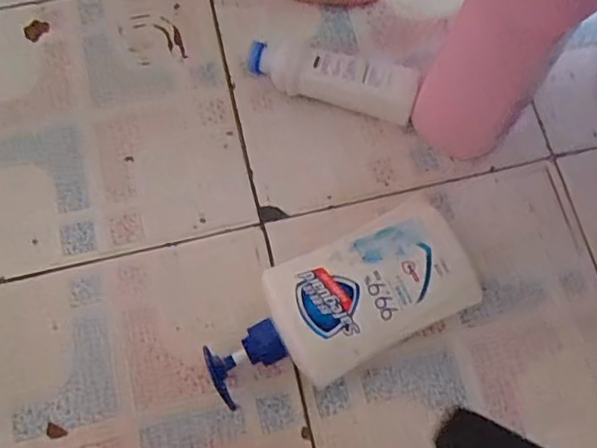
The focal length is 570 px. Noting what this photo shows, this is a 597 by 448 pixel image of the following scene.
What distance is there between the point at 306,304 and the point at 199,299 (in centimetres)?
10.1

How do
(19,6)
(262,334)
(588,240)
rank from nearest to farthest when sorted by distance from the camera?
(262,334)
(588,240)
(19,6)

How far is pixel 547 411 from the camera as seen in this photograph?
0.409 m

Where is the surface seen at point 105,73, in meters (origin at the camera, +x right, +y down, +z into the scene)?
(-0.164, -0.128, 0.490)

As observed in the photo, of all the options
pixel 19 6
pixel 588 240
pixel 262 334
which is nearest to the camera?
pixel 262 334

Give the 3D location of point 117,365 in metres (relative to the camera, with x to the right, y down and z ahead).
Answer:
(-0.134, 0.105, 0.426)

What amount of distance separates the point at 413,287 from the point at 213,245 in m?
0.162

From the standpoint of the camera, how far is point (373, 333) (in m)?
0.384

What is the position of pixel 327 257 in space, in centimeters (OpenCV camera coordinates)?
(2.1, 2.3, 40.0)

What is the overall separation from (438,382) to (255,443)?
139 millimetres

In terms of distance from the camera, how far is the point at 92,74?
488 mm

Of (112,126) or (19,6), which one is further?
(19,6)

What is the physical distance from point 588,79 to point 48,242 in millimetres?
468

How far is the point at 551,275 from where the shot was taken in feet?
1.435

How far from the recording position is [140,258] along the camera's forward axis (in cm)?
44.9

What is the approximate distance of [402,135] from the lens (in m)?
0.475

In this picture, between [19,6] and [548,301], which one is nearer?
[548,301]

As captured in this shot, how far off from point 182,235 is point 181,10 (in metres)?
0.213

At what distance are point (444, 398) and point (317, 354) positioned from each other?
0.352 feet

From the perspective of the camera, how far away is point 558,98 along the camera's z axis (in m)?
0.484

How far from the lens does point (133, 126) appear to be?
478mm

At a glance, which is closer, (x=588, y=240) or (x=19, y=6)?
(x=588, y=240)

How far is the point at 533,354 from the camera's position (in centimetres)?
42.0
